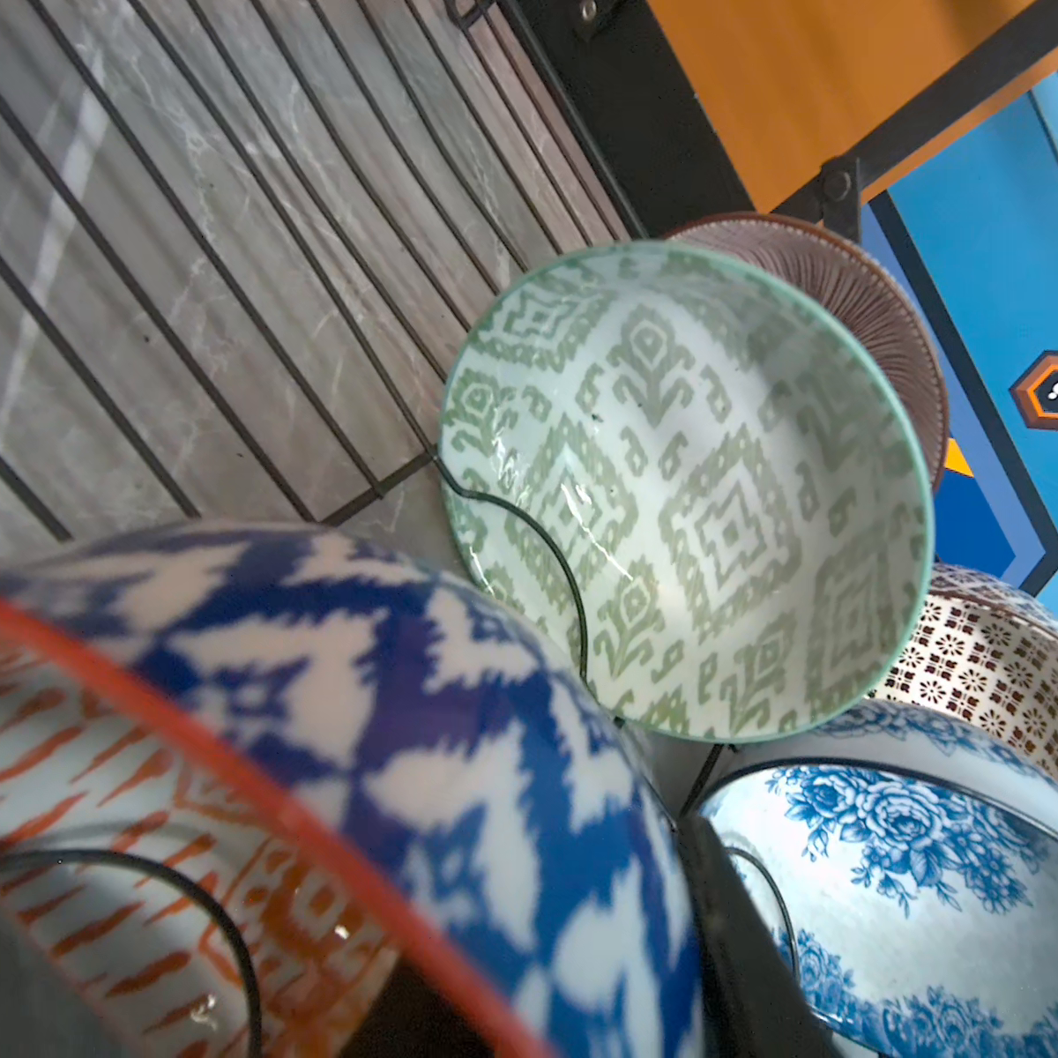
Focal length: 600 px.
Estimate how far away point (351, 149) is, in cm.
19.2
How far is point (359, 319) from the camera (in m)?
0.180
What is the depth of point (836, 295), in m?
0.159
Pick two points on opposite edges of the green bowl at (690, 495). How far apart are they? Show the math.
True span ~ 11.3 cm
Opposite edges: (499, 298), (886, 674)
Span in the image = sqrt((886 - 499)**2 + (674 - 298)**2) = 540 px
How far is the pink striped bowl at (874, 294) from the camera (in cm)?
14.9
